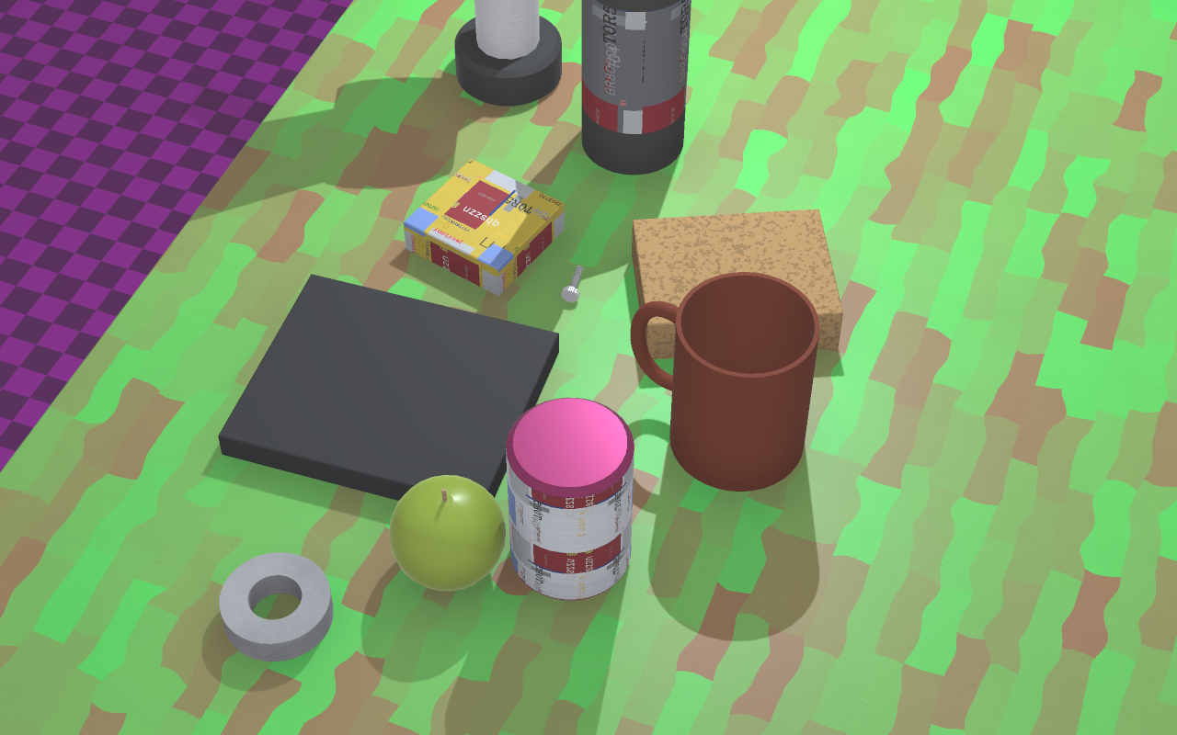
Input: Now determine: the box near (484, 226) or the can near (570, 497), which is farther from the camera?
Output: the box
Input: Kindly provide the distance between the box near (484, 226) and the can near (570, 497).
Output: 0.31 meters
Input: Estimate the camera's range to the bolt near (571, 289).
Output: 1.34 meters
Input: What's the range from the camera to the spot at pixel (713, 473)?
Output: 1.24 meters
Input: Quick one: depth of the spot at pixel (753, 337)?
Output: 1.26 meters
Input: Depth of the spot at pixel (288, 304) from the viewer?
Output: 1.35 meters
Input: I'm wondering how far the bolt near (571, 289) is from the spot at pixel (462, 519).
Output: 0.25 meters
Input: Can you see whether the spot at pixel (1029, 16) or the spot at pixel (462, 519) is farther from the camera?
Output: the spot at pixel (1029, 16)
